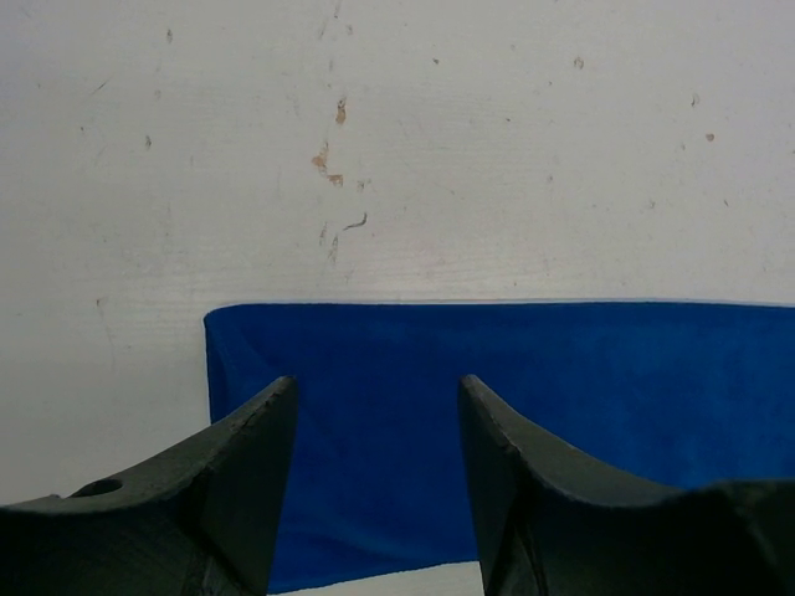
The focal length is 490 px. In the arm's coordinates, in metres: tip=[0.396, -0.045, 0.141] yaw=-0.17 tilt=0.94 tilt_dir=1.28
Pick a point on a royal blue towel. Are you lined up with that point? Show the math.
Royal blue towel: at (675, 391)
Going straight down, the gripper lands at: (349, 364)
Error right in the picture ≈ 0.208 m
Error up in the picture ≈ -0.018 m
Picture right, in the arm's axes = (cos(yaw), sin(yaw)) = (cos(-0.17), sin(-0.17)) = (0.986, -0.169)
Picture up, in the arm's axes = (-sin(yaw), cos(yaw)) = (0.169, 0.986)
Move = error right × picture right + error up × picture up = 0.208 × (0.986, -0.169) + (-0.018) × (0.169, 0.986) = (0.202, -0.053) m
New position = tip + move = (0.396, -0.045) + (0.202, -0.053) = (0.598, -0.098) m
Distance to move = √(0.202² + (-0.053)²) = 0.209 m
Lined up (within 0.02 m)? 0.209 ≥ 0.02, so no
